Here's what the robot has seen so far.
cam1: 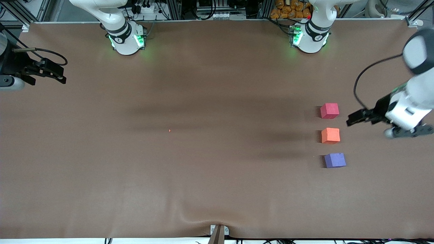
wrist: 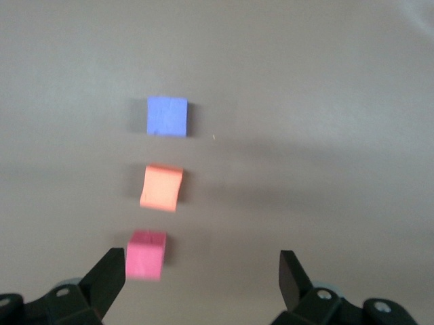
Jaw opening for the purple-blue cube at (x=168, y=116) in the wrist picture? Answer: 6.3 cm
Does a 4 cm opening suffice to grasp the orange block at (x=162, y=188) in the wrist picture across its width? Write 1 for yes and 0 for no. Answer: 0
